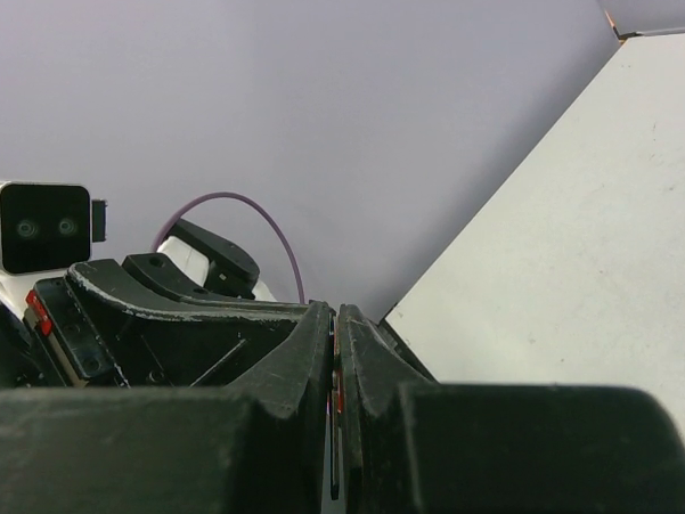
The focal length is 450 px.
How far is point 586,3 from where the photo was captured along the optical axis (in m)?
0.835

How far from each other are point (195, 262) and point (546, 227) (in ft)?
1.774

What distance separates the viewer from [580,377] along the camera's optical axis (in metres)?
0.539

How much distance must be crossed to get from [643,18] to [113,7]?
892 millimetres

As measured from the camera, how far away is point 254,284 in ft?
1.767

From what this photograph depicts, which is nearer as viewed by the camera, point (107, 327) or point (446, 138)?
point (107, 327)

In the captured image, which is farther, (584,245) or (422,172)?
(422,172)

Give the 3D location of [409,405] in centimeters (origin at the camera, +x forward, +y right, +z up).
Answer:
(3.7, 0.6, -1.2)

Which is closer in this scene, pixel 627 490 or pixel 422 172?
pixel 627 490

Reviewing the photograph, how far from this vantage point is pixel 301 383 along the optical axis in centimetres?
8.0

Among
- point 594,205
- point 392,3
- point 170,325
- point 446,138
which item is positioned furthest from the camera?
point 446,138

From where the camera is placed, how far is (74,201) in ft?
0.725

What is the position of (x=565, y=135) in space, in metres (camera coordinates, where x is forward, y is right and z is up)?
(0.806, 0.405, 0.221)

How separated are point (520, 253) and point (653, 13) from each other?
0.507 meters

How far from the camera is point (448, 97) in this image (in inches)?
31.89

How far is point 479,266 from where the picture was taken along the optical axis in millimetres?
778

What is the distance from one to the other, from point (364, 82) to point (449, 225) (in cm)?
33.1

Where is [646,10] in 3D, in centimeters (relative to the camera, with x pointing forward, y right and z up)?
(79.3, 54.4, 44.0)

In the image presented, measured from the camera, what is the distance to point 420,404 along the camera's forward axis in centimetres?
3.5

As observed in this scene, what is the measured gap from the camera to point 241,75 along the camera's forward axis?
0.685 meters

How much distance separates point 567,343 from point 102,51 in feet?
2.431

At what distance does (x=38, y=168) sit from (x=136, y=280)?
0.564 metres

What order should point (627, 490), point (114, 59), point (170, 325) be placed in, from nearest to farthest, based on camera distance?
point (627, 490), point (170, 325), point (114, 59)
